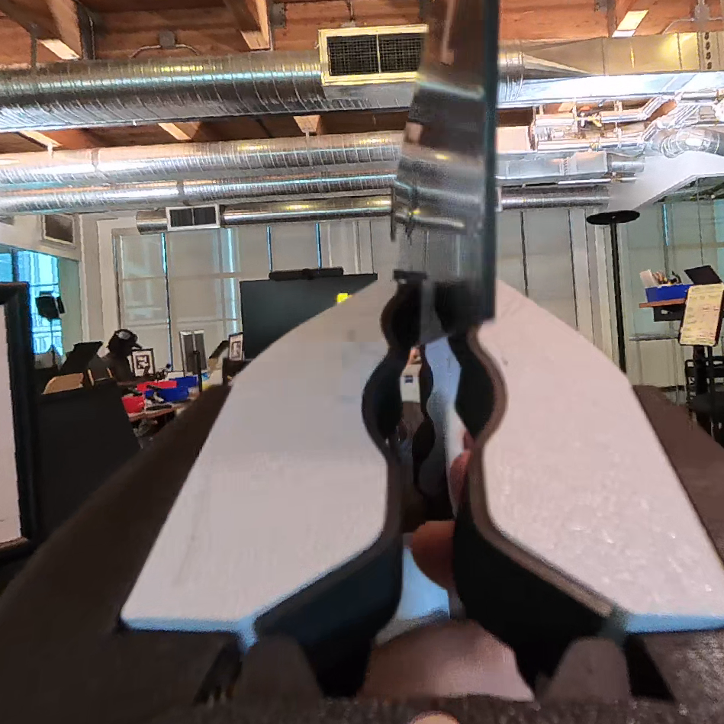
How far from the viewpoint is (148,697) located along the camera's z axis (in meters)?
0.062

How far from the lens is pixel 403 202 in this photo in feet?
0.471

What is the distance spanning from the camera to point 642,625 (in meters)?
0.061

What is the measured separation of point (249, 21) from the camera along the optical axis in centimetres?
377.9

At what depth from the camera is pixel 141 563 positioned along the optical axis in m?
0.074

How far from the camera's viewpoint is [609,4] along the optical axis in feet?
13.218

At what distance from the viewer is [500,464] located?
3.15 inches
